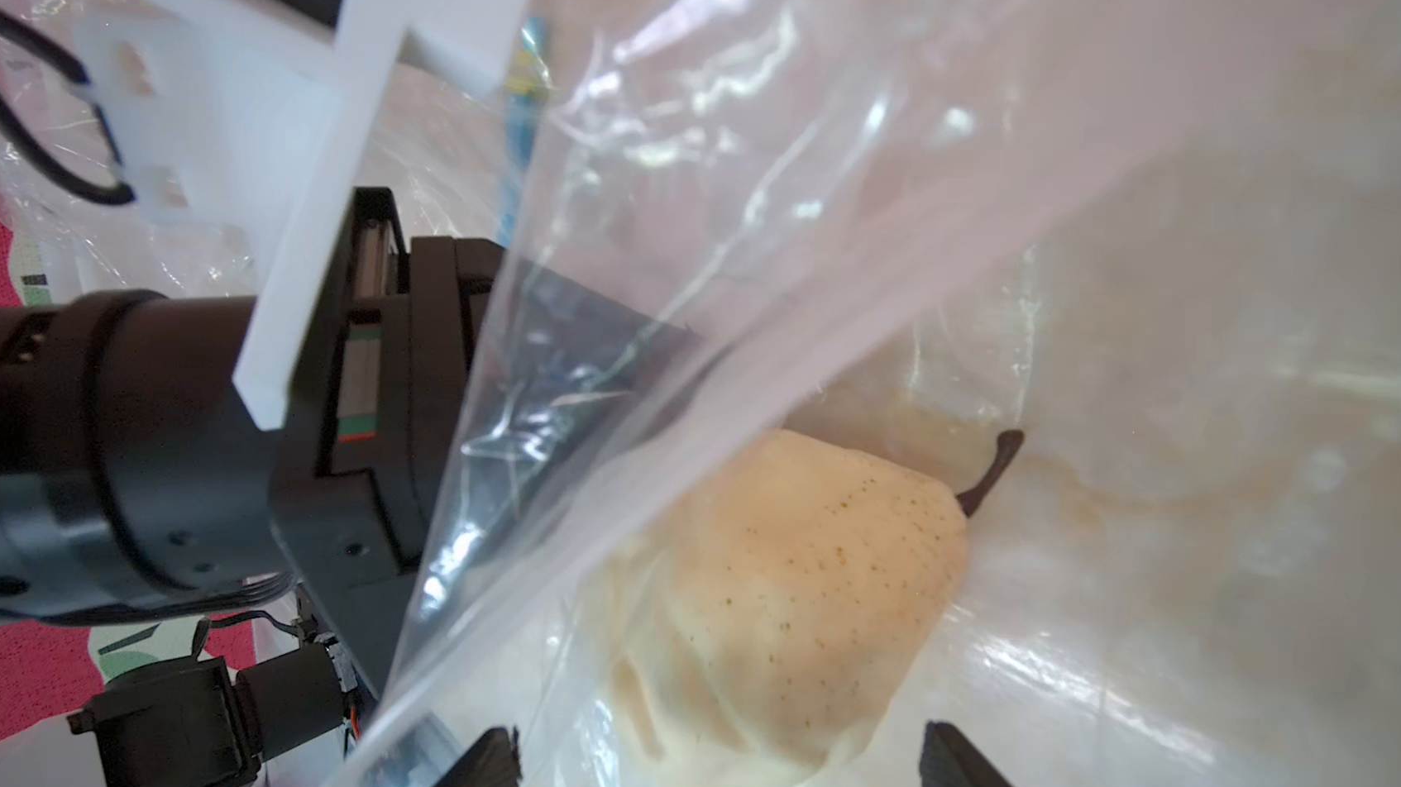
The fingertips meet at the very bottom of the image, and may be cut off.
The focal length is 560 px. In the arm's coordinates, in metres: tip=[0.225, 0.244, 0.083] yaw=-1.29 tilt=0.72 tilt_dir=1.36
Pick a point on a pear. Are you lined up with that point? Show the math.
Pear: pixel (792, 599)
Where the gripper would land if lowered straight down: (744, 734)
Error right in the picture ≈ 0.003 m
Error up in the picture ≈ 0.022 m
Picture right, in the arm's axes = (cos(yaw), sin(yaw)) = (cos(-1.29), sin(-1.29)) = (0.277, -0.961)
Picture up, in the arm's axes = (-sin(yaw), cos(yaw)) = (0.961, 0.277)
Move = error right · picture right + error up · picture up = 0.003 · (0.277, -0.961) + 0.022 · (0.961, 0.277) = (0.022, 0.003) m
Goal = tip + move = (0.225, 0.244) + (0.022, 0.003) = (0.247, 0.247) m
Distance to move = √(0.022² + 0.003²) = 0.022 m
Lined up (within 0.02 m)? 0.022 ≥ 0.02, so no
